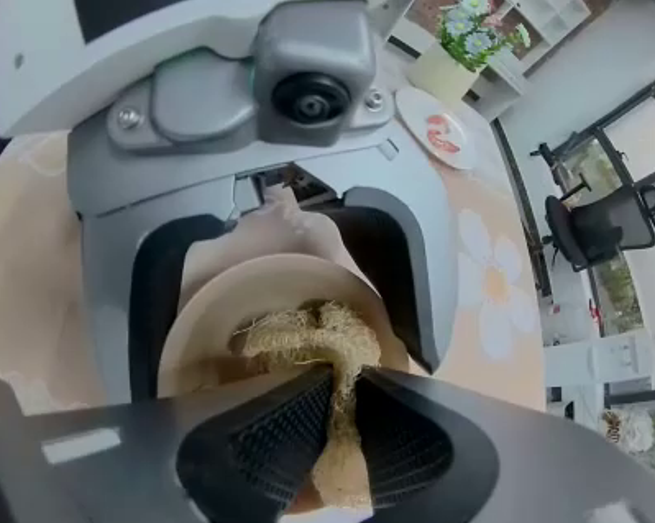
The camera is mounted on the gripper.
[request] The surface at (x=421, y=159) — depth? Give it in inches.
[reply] 4.2 inches
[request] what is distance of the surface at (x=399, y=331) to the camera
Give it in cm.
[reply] 13.4 centimeters
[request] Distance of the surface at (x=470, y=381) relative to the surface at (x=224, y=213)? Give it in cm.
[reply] 26.0 centimeters
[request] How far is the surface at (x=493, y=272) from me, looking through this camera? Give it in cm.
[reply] 27.5 centimeters
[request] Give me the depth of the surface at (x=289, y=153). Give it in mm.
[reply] 95 millimeters
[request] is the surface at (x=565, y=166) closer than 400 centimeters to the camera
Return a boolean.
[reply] true
